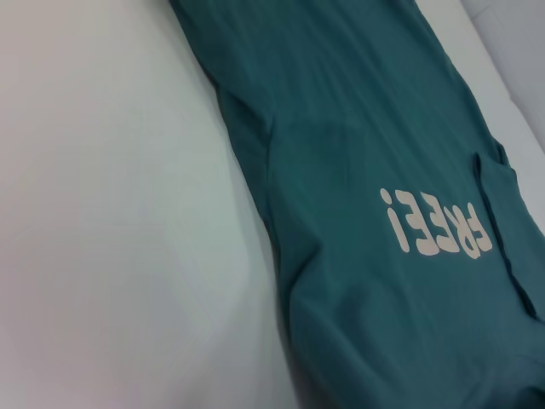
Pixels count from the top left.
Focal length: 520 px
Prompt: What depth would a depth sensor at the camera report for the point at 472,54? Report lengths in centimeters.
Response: I'd estimate 84.8 cm.

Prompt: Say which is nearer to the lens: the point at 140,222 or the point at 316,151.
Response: It looks like the point at 140,222 is nearer.

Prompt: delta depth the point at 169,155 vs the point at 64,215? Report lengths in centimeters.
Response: 5.3 cm behind.

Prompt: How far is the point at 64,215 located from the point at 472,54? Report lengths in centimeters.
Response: 81.1 cm

